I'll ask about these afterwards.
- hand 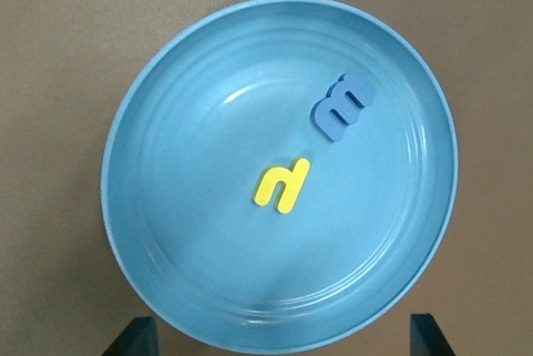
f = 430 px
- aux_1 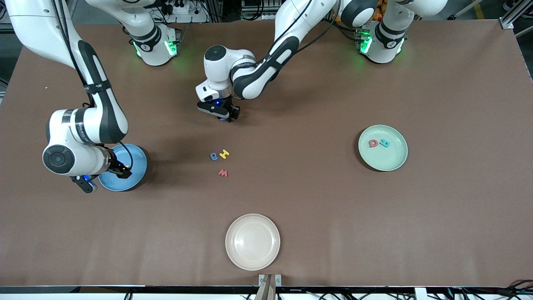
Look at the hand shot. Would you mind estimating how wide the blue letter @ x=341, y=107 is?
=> 2.3 centimetres
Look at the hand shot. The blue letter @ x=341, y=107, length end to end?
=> 3.7 centimetres
